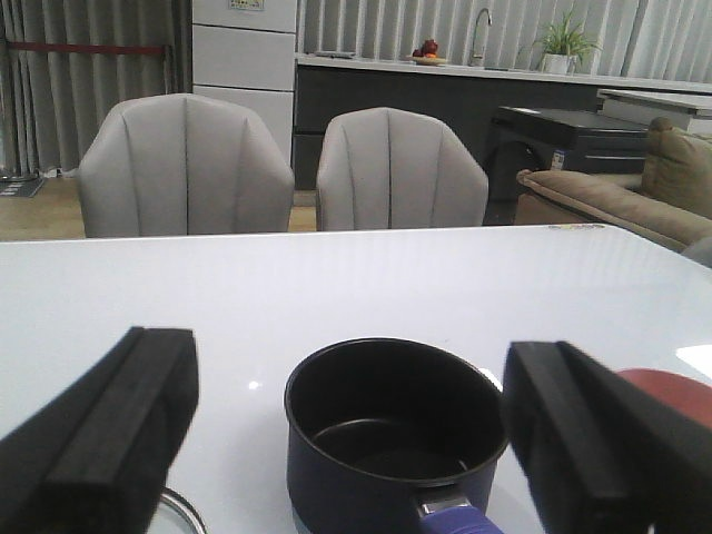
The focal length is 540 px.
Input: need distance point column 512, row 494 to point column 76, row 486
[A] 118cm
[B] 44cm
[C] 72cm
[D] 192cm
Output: B
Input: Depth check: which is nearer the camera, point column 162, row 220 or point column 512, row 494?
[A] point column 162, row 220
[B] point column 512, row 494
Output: B
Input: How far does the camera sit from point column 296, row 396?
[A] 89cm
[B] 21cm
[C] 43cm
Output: C
